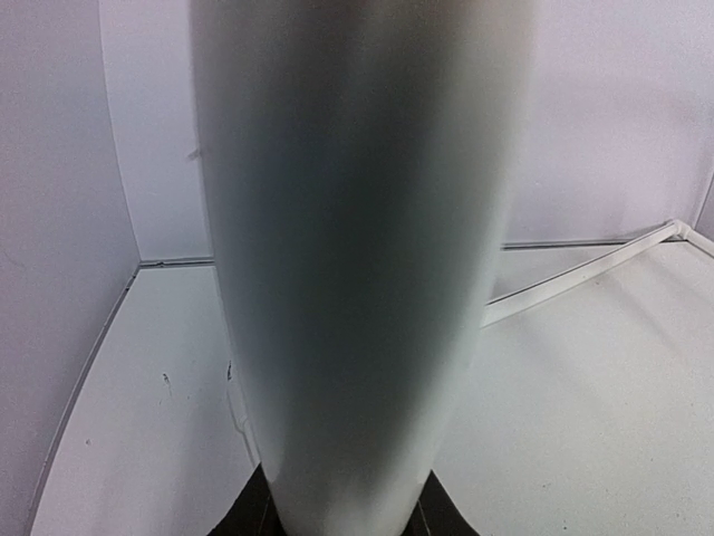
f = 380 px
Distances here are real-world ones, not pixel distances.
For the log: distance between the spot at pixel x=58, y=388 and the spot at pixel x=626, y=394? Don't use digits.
fifty-six centimetres
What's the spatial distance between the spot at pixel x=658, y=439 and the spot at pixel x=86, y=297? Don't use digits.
sixty-one centimetres
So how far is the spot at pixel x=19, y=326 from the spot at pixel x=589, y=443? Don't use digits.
fifty centimetres
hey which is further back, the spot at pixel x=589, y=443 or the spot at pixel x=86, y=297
the spot at pixel x=86, y=297
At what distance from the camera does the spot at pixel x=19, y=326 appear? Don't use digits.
twenty-four centimetres
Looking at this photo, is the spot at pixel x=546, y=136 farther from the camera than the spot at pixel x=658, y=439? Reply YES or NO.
YES
